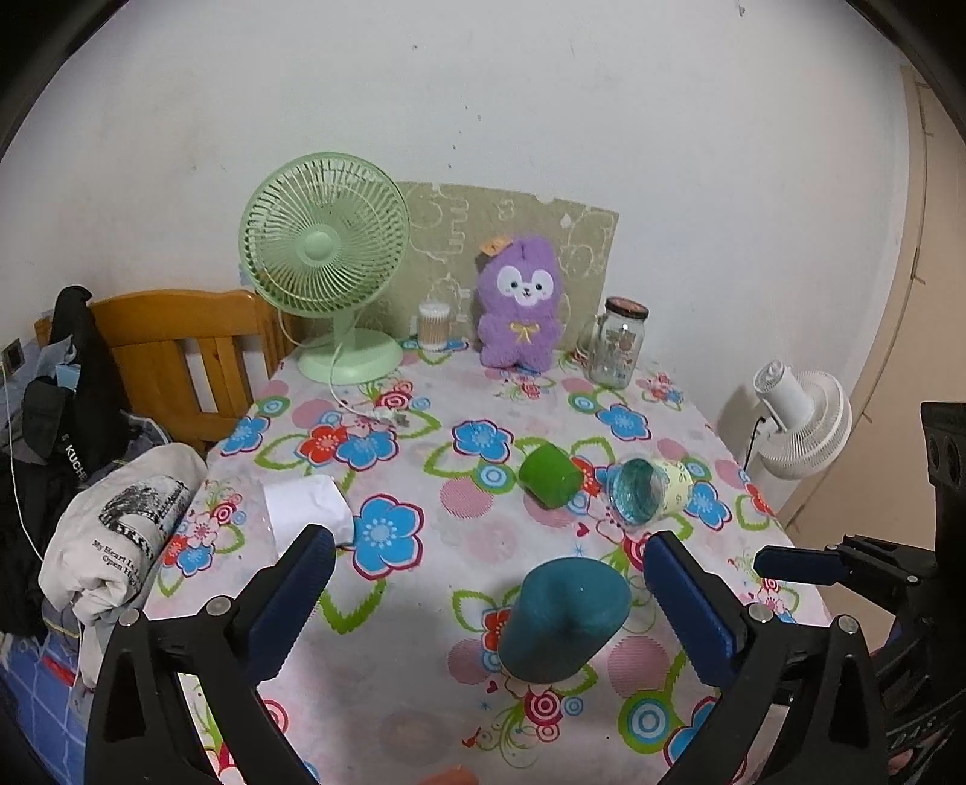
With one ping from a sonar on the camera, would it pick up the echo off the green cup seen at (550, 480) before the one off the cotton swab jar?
yes
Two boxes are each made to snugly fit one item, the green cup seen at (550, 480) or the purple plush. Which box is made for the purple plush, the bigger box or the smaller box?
the bigger box
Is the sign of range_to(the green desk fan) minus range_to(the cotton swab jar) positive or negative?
negative
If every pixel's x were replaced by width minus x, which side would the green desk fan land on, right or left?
right
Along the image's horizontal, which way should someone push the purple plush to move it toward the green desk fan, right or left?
left
